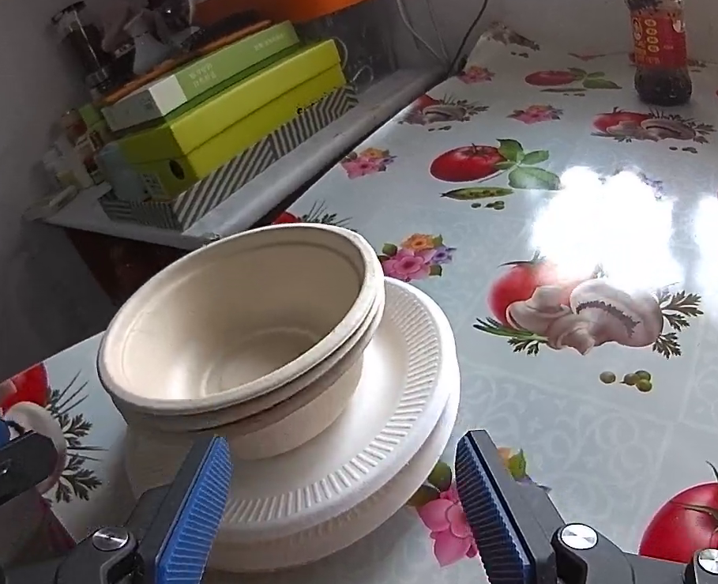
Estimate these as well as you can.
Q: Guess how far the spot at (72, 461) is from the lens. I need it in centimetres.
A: about 24.4 centimetres
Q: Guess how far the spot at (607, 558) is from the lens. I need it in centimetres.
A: about 6.7 centimetres
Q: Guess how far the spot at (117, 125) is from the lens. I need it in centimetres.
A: about 54.6 centimetres
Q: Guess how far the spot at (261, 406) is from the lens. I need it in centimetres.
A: about 15.6 centimetres
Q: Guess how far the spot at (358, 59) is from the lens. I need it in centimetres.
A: about 68.8 centimetres
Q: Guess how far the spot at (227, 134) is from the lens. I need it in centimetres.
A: about 50.8 centimetres
